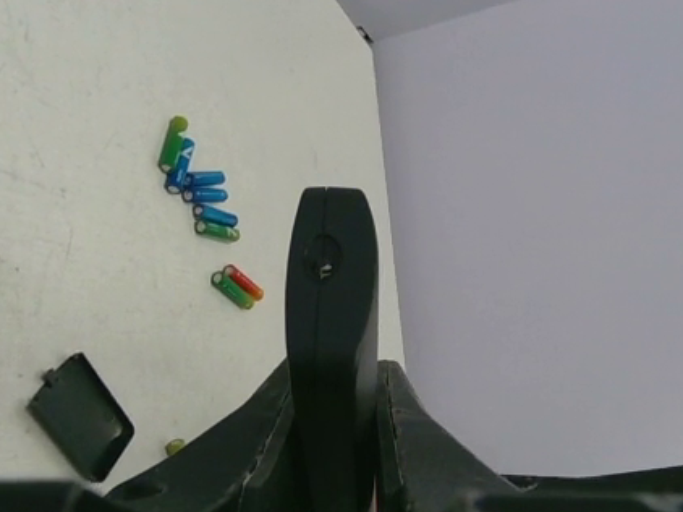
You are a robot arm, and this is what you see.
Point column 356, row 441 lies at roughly 10.1 cm from the camera.
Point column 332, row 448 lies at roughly 10.1 cm from the camera.
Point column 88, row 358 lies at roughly 33.0 cm from the camera.
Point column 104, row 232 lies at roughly 36.0 cm from the camera.
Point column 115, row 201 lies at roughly 37.3 cm from the camera.
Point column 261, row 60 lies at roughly 59.0 cm from the camera.
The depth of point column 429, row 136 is 91.9 cm.
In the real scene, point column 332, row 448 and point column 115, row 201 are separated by 30.7 cm, point to point.
